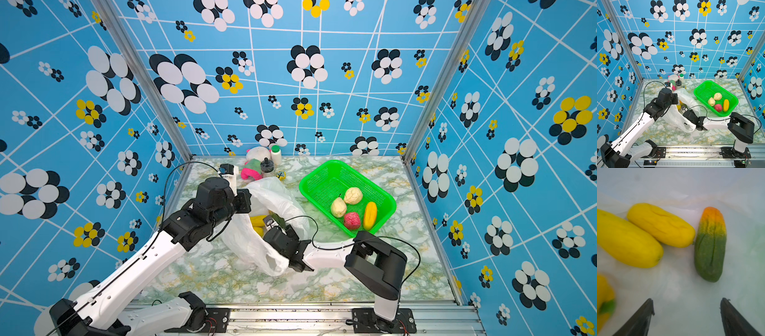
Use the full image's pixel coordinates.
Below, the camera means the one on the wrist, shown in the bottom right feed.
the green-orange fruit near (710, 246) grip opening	5 cm
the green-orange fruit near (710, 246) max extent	13 cm
